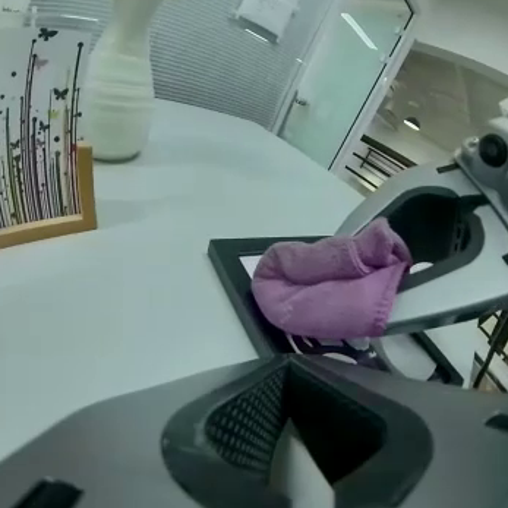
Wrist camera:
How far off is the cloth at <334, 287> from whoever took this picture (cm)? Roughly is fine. 10 cm
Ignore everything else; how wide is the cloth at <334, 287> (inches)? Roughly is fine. 2 in
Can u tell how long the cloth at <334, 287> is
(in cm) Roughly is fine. 8 cm
